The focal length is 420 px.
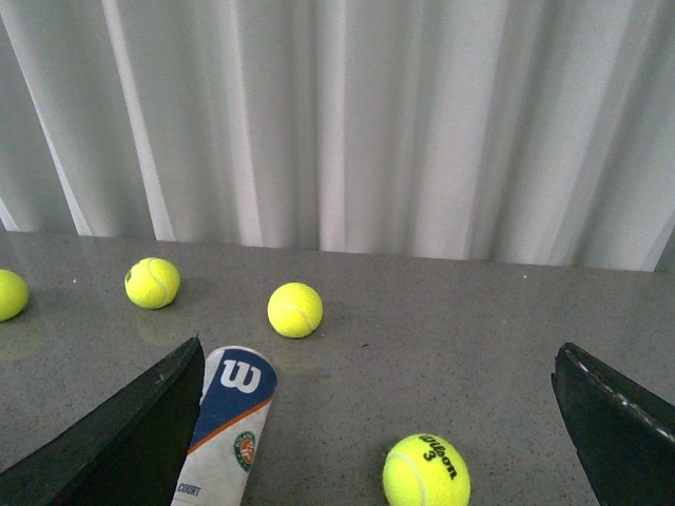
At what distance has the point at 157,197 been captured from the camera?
69.9cm

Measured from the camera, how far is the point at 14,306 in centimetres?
54.4

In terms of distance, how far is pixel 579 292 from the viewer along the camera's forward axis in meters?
0.646

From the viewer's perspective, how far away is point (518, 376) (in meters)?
0.486

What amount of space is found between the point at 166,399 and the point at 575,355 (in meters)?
0.087

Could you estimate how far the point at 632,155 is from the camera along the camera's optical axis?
2.107 ft

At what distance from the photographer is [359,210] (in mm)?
698

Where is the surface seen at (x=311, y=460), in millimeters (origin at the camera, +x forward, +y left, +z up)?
(387, 24, -187)

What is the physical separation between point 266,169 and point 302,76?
0.150 metres

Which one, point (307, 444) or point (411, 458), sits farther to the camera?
point (307, 444)

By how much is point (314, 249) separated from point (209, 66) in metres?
0.339

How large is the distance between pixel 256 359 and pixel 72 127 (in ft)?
1.702

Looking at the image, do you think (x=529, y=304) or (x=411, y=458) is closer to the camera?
(x=411, y=458)

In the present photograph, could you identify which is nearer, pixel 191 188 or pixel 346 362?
pixel 346 362

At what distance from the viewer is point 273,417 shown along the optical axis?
0.428 metres

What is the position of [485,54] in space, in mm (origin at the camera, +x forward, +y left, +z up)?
(557, -197, 273)

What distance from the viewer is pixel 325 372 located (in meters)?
0.484
